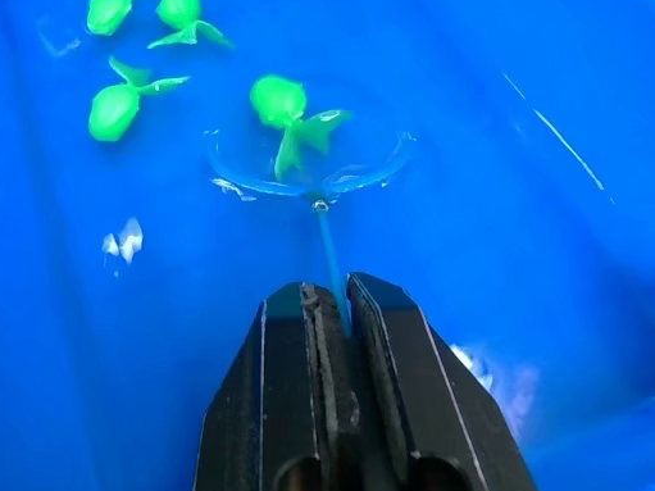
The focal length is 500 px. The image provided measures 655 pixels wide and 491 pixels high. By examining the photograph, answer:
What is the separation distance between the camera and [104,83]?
0.175 m

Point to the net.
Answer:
[310, 159]

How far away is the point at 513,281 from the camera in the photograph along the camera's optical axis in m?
0.149

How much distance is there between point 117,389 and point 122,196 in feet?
0.199

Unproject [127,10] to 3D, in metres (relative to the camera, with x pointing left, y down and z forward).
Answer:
(0.075, -0.088, 0.186)

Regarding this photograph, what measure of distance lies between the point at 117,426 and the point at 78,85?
121mm

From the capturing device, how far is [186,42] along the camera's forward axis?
0.598 feet

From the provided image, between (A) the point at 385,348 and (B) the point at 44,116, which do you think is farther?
(B) the point at 44,116

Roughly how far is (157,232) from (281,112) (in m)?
0.054

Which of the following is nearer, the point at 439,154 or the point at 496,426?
the point at 496,426

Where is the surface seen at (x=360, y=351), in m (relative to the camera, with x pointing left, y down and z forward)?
(-0.005, 0.016, 0.074)

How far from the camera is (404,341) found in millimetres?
69

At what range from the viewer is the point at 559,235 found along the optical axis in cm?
15.4

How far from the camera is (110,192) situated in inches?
6.20

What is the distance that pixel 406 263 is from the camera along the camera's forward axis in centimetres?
14.9

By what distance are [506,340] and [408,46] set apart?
108mm

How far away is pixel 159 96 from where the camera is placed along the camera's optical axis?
0.173m
